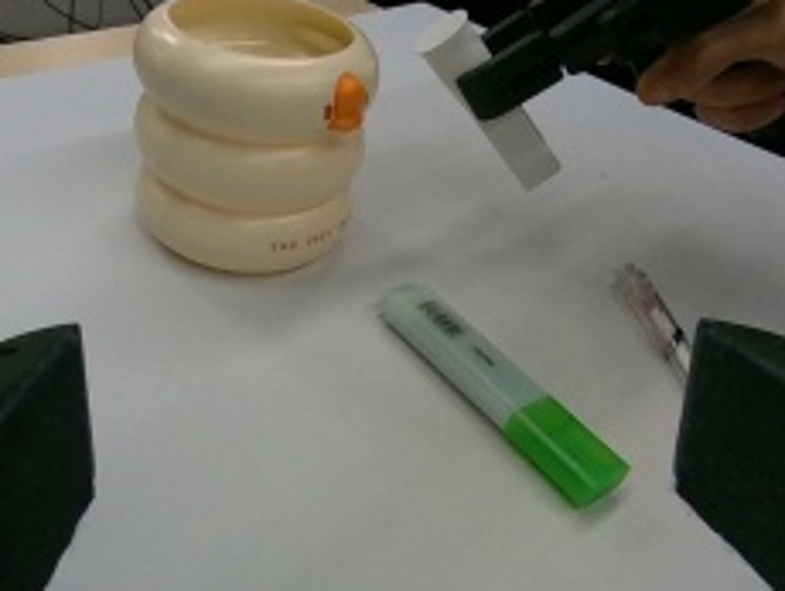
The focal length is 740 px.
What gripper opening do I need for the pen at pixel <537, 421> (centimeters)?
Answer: 2.2 cm.
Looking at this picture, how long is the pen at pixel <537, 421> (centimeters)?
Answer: 11.7 cm.
